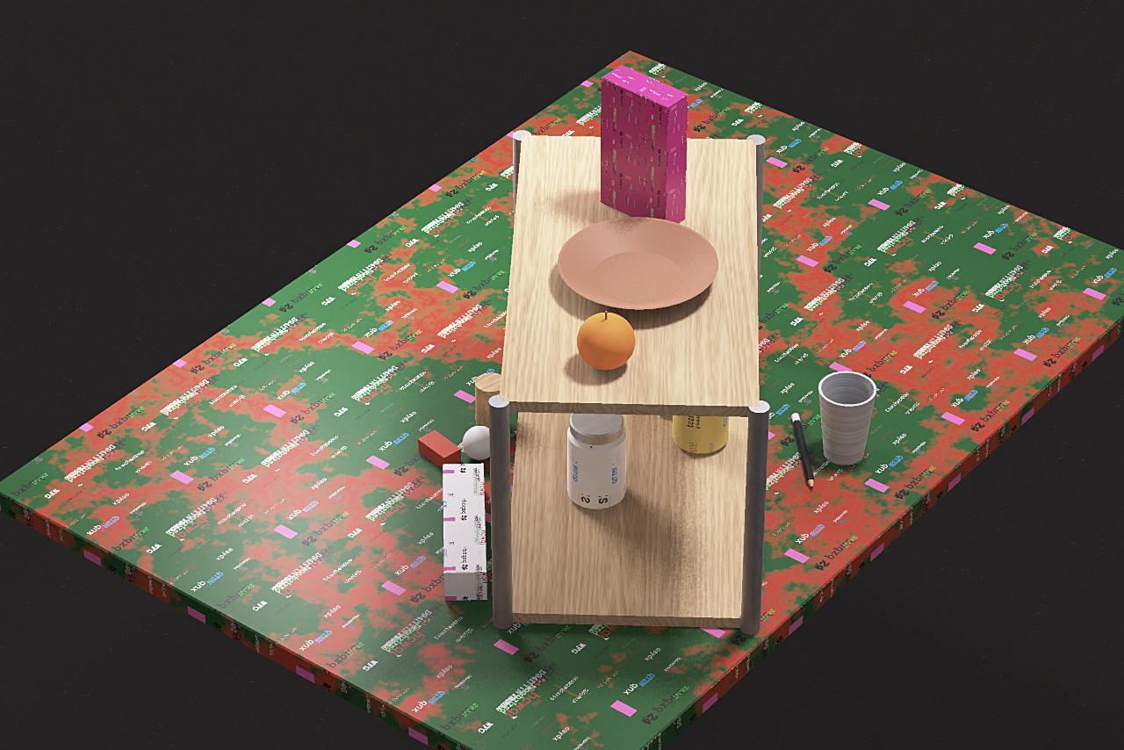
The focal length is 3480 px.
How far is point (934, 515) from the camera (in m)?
5.41
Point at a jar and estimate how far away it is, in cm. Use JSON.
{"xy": [596, 460], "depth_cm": 389.6}
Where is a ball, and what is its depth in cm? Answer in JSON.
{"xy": [477, 443], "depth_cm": 401.6}
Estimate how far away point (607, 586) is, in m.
3.84
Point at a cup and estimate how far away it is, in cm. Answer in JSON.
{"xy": [846, 415], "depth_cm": 398.0}
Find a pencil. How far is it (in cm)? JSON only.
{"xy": [803, 450], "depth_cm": 404.2}
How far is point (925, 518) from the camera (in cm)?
540.2
